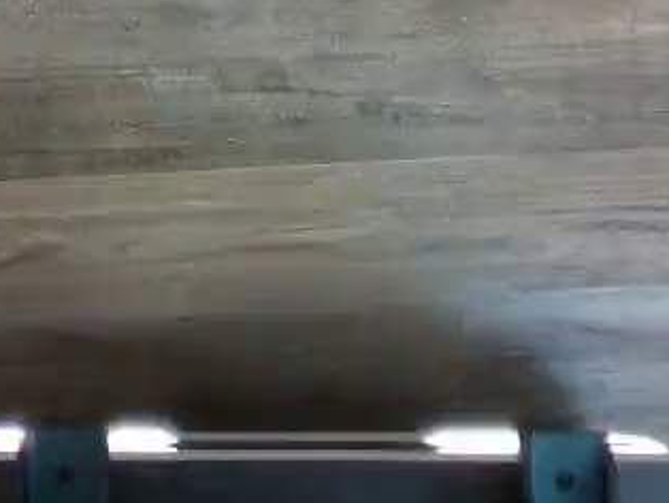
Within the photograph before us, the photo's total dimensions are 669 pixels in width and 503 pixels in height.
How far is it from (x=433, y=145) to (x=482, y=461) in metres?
0.362

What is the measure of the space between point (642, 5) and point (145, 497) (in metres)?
0.555

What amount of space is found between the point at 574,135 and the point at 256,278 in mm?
258

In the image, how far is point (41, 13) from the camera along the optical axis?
3.071ft

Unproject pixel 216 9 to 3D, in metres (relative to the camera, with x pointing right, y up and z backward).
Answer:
(-0.088, 0.180, -0.946)

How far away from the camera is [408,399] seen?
3.150 ft

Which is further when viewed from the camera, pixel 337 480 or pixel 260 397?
pixel 260 397

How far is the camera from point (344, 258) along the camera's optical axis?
955 millimetres

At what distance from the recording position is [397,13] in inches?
37.69

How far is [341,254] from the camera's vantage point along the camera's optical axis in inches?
37.57

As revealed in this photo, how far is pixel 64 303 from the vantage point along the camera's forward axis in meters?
0.941

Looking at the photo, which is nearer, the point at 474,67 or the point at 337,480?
the point at 337,480

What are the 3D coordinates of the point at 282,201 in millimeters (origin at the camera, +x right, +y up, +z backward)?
(-39, 37, -950)

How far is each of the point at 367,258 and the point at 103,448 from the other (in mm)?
372

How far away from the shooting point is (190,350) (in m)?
0.947

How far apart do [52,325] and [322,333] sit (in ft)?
0.659

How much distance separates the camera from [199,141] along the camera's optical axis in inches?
37.23

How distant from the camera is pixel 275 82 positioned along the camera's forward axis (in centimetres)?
95.0

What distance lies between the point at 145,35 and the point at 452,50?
9.02 inches

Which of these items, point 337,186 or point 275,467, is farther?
point 337,186

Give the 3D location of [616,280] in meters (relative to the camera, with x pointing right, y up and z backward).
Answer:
(0.207, -0.021, -0.972)
